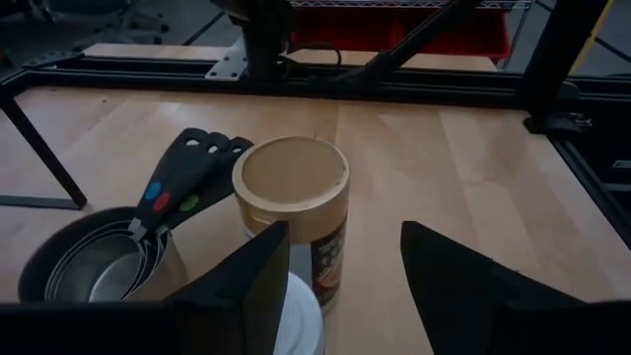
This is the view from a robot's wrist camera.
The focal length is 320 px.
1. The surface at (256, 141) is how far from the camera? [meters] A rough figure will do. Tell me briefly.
Relative to the camera, the surface at (256, 141) sits at a depth of 0.37 m.
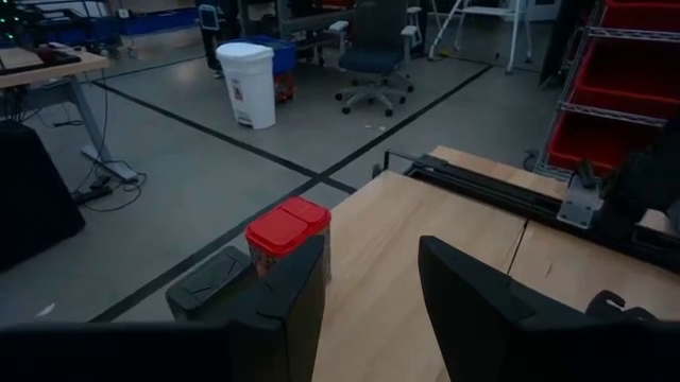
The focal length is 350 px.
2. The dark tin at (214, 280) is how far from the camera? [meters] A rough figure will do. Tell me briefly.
Relative to the camera, the dark tin at (214, 280) sits at a depth of 0.23 m.
